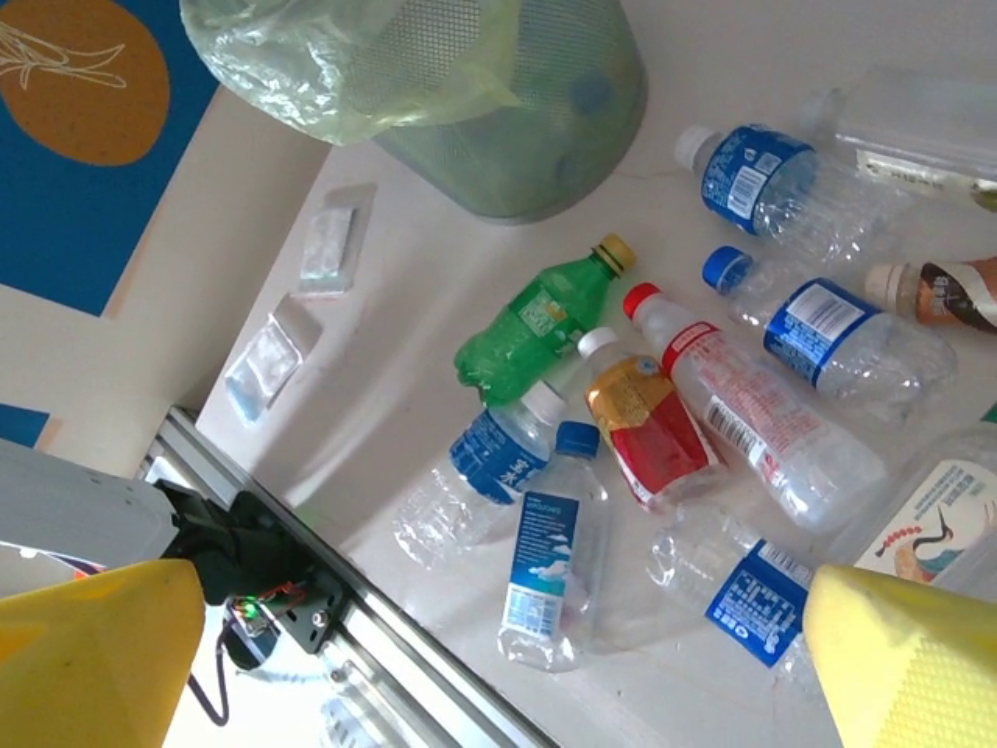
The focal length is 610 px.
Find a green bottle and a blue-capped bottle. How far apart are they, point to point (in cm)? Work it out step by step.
Green bottle: pixel (541, 326), depth ≈ 45.1 cm
Blue-capped bottle: pixel (863, 357), depth ≈ 33.1 cm
Offset across the image ≈ 16.9 cm
Depth offset = 45.1 - 33.1 = 12.0 cm
Total distance = √(offset across the image² + depth offset²) = √(16.9² + 12.0²) = 20.7 cm
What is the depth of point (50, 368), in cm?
67.6
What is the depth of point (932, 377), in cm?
31.6
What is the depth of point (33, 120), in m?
0.59
